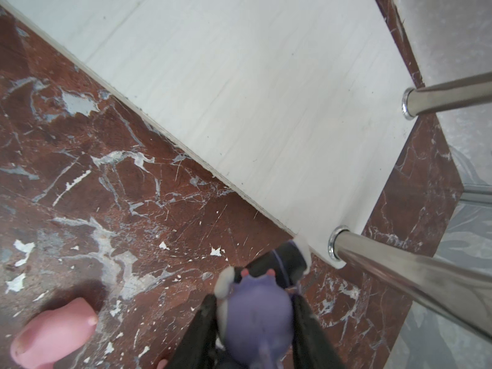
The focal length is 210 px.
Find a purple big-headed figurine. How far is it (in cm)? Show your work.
Location: (266, 317)
Opposite edges: (217, 318), (292, 317)
Apparent span = √((292 − 217)² + (318 − 317)²) = 75 px
Actual span ≈ 2.9 cm
Distance = focal length × actual span / apparent span = 210 × 2.9 / 75 = 8.1 cm
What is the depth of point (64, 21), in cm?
9.4
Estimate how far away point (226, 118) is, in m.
0.13
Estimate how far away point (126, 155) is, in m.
0.17
